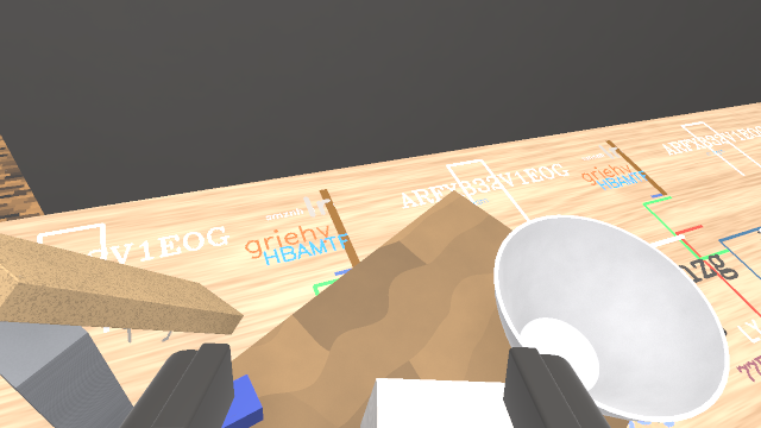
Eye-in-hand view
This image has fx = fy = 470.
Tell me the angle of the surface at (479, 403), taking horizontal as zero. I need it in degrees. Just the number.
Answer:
0
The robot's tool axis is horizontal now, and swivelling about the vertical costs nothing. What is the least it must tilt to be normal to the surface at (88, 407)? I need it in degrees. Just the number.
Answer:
0
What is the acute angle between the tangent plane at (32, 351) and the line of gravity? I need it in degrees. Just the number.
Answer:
90
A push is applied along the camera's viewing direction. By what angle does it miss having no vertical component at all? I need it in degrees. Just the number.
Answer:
46
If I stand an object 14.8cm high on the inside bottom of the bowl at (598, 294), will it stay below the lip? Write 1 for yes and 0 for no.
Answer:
0
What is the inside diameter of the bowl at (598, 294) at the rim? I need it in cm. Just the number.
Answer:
15.0
